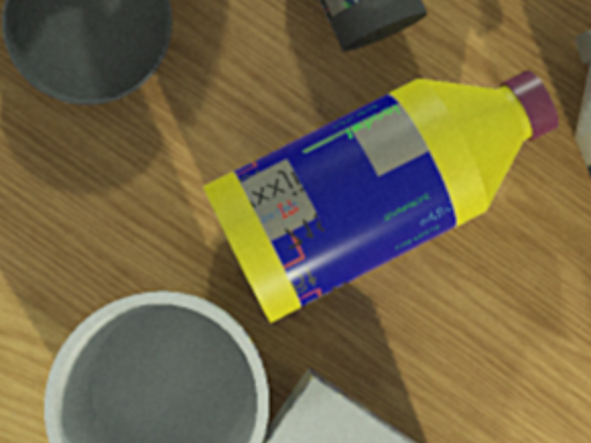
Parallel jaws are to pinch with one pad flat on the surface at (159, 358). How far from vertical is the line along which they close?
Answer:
0 deg
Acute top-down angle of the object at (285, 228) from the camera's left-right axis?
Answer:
27 deg
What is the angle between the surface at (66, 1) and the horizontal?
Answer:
0 deg
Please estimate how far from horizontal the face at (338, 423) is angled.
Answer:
0 deg
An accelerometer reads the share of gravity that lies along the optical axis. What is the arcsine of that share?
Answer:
87 deg
